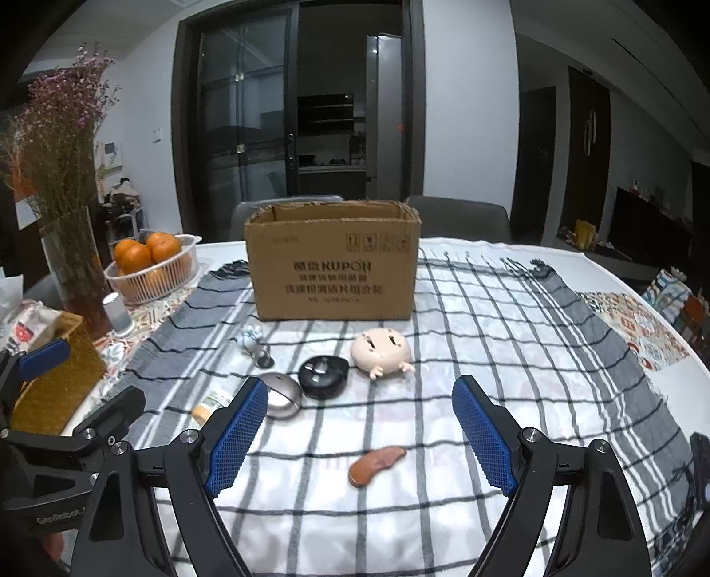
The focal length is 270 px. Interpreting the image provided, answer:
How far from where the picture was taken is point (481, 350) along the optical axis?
34.3 cm

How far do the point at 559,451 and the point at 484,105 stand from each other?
1.73 meters

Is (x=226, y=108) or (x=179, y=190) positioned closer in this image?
(x=226, y=108)

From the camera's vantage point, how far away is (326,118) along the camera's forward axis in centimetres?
290.7

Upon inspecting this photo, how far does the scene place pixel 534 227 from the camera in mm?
2549

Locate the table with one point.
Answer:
(555, 262)

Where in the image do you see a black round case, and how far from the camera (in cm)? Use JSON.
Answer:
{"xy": [322, 376], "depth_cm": 27.8}

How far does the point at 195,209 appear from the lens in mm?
1573

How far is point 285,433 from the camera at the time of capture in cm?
24.0

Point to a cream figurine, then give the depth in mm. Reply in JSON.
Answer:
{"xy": [381, 353], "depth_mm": 295}

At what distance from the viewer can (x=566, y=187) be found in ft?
6.50

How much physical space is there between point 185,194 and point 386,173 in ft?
4.35

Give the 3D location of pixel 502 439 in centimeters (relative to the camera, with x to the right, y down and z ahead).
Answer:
(4.6, 4.2, 7.1)

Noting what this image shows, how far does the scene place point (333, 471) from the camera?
0.682ft

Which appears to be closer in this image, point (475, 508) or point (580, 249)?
point (475, 508)

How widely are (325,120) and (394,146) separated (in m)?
2.09

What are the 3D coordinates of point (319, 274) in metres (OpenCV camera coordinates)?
(-0.052, -0.042, 0.360)

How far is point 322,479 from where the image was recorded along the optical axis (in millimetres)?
201

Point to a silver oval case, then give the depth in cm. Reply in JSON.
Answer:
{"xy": [279, 395], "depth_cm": 25.1}

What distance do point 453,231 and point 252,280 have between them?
2.077 ft

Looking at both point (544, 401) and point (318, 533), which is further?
point (544, 401)
